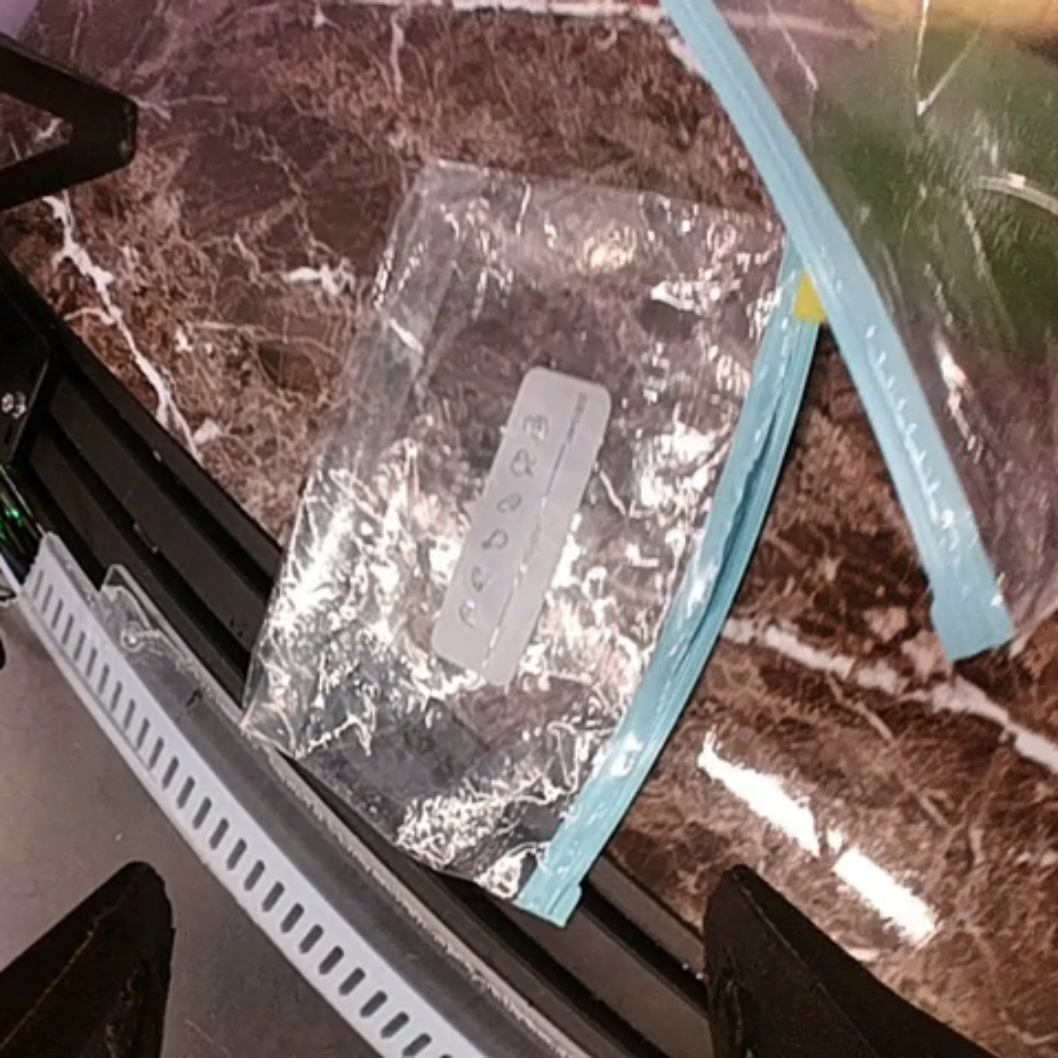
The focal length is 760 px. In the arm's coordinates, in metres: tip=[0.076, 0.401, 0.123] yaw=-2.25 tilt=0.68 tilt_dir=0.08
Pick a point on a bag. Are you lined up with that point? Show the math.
Bag: at (536, 497)
Spot straight below the gripper: (640, 738)
Error right in the image ≈ -0.030 m
Error up in the image ≈ 0.064 m
Image right, in the arm's axes = (cos(yaw), sin(yaw)) = (cos(-2.25), sin(-2.25)) = (-0.628, -0.778)
Image up, in the arm's axes = (-sin(yaw), cos(yaw)) = (0.778, -0.628)
Move = error right · image right + error up · image up = -0.030 · (-0.628, -0.778) + 0.064 · (0.778, -0.628) = (0.069, -0.017) m
Goal = tip + move = (0.076, 0.401) + (0.069, -0.017) = (0.145, 0.384) m
Length of the move = √(0.069² + (-0.017)²) = 0.071 m
Lined up (within 0.02 m)? 0.071 ≥ 0.02, so no
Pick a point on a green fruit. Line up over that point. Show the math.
Green fruit: at (992, 197)
Spot straight below the gripper: (640, 738)
Error right in the image ≈ 0.101 m
Error up in the image ≈ 0.137 m
Image right, in the arm's axes = (cos(yaw), sin(yaw)) = (cos(-2.25), sin(-2.25)) = (-0.628, -0.778)
Image up, in the arm's axes = (-sin(yaw), cos(yaw)) = (0.778, -0.628)
Move = error right · image right + error up · image up = 0.101 · (-0.628, -0.778) + 0.137 · (0.778, -0.628) = (0.043, -0.165) m
Goal = tip + move = (0.076, 0.401) + (0.043, -0.165) = (0.119, 0.236) m
Length of the move = √(0.043² + (-0.165)²) = 0.171 m
Lined up before moving (within 0.02 m)? 0.171 ≥ 0.02, so no
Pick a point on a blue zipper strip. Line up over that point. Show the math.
Blue zipper strip: at (708, 585)
Spot straight below the gripper: (640, 738)
Error right in the image ≈ 0.017 m
Error up in the image ≈ 0.041 m
Image right, in the arm's axes = (cos(yaw), sin(yaw)) = (cos(-2.25), sin(-2.25)) = (-0.628, -0.778)
Image up, in the arm's axes = (-sin(yaw), cos(yaw)) = (0.778, -0.628)
Move = error right · image right + error up · image up = 0.017 · (-0.628, -0.778) + 0.041 · (0.778, -0.628) = (0.021, -0.039) m
Goal = tip + move = (0.076, 0.401) + (0.021, -0.039) = (0.097, 0.362) m
Length of the move = √(0.021² + (-0.039)²) = 0.044 m
Lined up before moving (within 0.02 m)? 0.044 ≥ 0.02, so no
